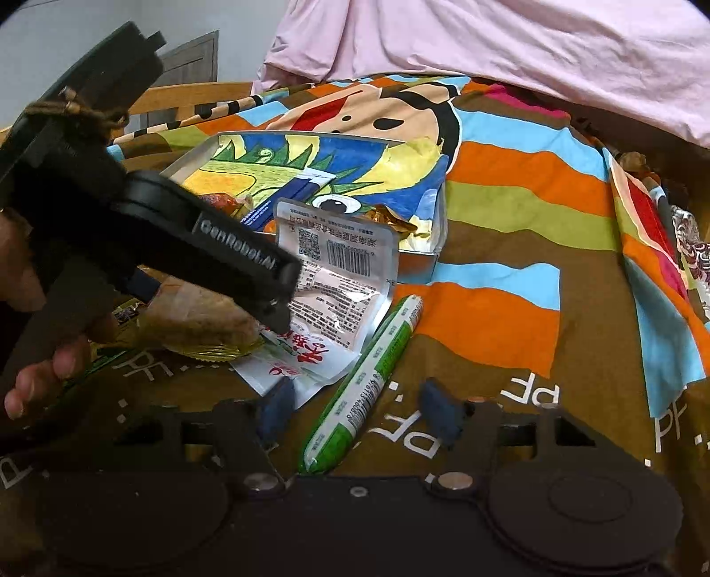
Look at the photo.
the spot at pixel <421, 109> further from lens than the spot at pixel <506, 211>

Yes

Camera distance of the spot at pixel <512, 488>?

About 50 millimeters

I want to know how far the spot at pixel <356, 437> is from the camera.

About 132 millimeters

